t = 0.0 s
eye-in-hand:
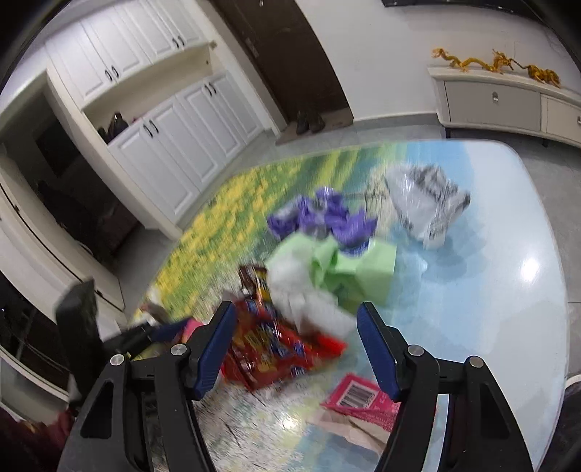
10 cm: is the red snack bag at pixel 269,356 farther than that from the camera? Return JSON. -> {"result": true}
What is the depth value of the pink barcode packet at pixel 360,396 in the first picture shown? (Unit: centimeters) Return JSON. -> {"result_cm": 10.9}
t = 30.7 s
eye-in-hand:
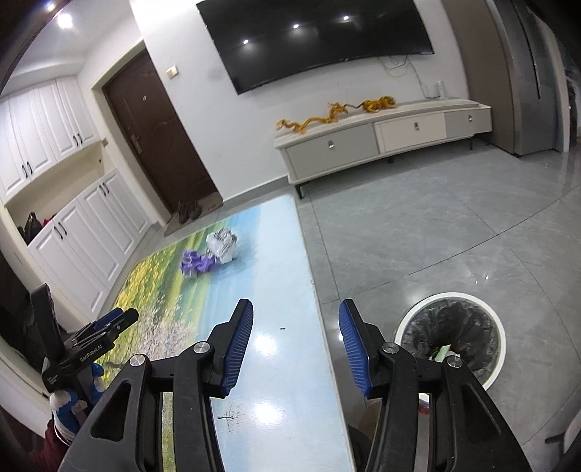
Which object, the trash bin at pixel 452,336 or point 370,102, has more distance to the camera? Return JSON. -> {"result": "point 370,102"}
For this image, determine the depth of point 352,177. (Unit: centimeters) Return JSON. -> {"result_cm": 151.3}
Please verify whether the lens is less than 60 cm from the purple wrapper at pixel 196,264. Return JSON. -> {"result": true}
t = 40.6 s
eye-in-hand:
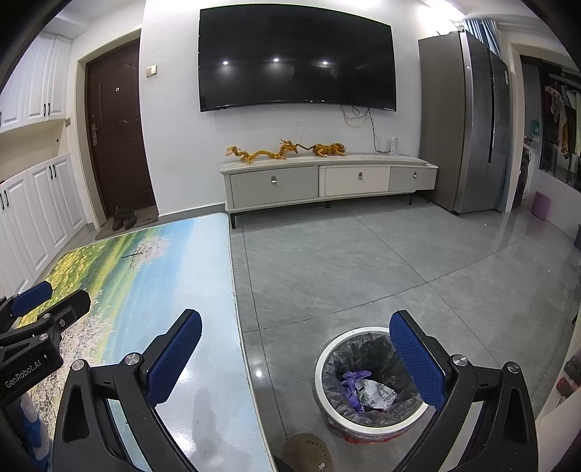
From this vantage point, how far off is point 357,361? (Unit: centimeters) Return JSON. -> {"result_cm": 44.2}
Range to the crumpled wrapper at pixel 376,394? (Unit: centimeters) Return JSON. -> {"result_cm": 39.1}
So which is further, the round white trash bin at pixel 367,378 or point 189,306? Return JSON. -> {"result": "round white trash bin at pixel 367,378"}
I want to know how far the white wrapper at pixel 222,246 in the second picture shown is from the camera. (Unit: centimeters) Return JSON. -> {"result_cm": 41.1}
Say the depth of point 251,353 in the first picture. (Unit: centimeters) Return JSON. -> {"result_cm": 14.4}
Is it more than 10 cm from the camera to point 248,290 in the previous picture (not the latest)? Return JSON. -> {"result": true}
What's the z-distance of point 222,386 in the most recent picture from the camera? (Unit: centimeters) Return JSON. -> {"result_cm": 18.2}
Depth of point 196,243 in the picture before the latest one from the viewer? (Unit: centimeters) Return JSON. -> {"result_cm": 53.7}
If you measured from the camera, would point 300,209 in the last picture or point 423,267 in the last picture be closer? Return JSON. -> {"result": "point 423,267 in the last picture"}
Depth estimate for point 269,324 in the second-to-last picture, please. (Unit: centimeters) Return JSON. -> {"result_cm": 28.6}
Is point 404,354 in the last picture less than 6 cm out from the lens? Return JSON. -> {"result": false}
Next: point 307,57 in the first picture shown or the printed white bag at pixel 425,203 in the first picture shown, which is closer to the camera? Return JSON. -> {"result": "printed white bag at pixel 425,203 in the first picture shown"}
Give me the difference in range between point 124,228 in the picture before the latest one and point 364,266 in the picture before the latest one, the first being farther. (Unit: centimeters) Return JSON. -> {"result_cm": 93.2}
